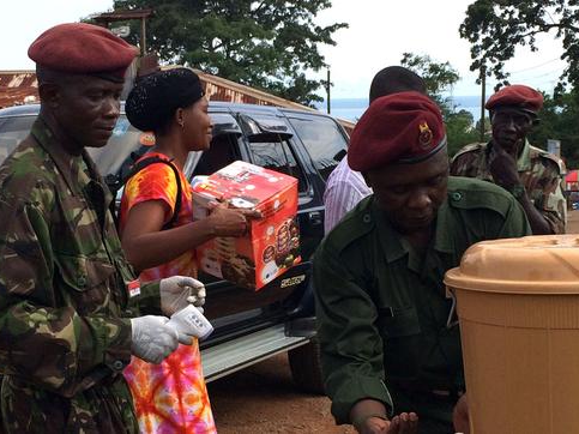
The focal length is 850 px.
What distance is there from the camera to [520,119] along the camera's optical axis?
4.60 metres

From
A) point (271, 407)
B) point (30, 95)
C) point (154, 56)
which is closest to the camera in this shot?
point (154, 56)

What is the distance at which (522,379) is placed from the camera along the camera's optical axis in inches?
59.8

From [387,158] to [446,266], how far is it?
1.28 ft

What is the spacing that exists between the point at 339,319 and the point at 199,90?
1.47 m

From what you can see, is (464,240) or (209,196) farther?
(209,196)

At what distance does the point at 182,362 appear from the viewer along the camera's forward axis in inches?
114

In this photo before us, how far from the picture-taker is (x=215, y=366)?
4.80m

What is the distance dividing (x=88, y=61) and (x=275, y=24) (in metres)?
39.9

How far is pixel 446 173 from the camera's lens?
2.12 meters

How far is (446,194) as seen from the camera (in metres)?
2.21

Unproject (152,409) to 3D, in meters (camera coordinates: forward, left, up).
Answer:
(2.85, 0.46, -0.65)

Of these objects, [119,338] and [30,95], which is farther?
[30,95]

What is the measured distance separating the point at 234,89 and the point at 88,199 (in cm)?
1977

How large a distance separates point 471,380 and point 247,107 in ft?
14.1

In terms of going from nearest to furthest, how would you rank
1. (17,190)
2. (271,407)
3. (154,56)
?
(17,190), (154,56), (271,407)

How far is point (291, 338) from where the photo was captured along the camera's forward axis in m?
5.70

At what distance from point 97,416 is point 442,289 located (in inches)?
37.5

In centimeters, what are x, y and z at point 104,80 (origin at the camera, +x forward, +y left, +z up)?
(222, 49, 36)

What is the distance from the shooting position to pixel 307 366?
20.5 ft

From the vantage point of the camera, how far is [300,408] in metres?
6.04

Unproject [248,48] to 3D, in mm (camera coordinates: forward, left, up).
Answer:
(36603, 1764, 7287)

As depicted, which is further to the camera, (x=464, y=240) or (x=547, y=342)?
(x=464, y=240)
